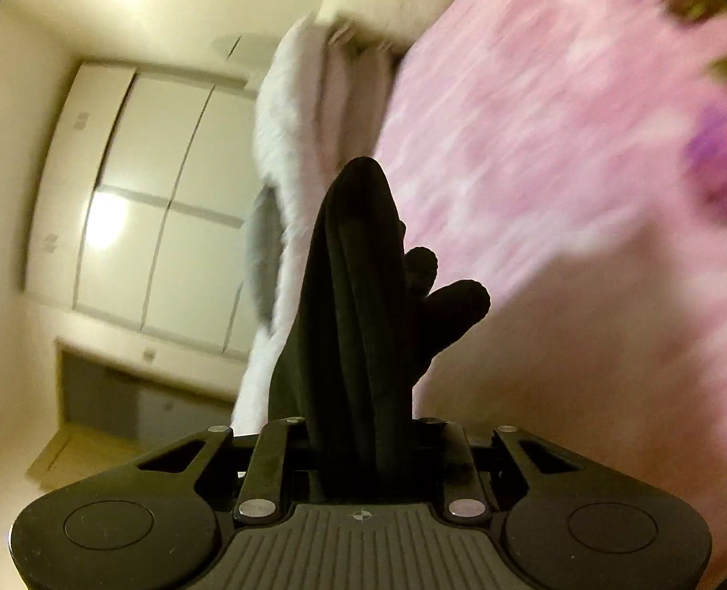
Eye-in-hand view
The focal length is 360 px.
How far is the point at (x=183, y=290) from where the picture was taken in centimetres? -> Roughly 210.5 cm
What distance separates the point at (x=312, y=68) from the point at (x=202, y=367) in centimetres? -> Roughly 209.1 cm
The point at (x=298, y=99) to the point at (x=183, y=290), how far in centimetres? -> Roughly 177.9 cm
Depth of the point at (x=298, y=99) from the viewer in centimetres? -> Roughly 70.1 cm
What's the depth of the point at (x=559, y=367) in this frame in centimetres? -> Roughly 16.0 cm
What's the as-the-crow-flies distance from the point at (x=70, y=286) to the point at (x=559, y=367) in centimetres? -> Roughly 274.2 cm
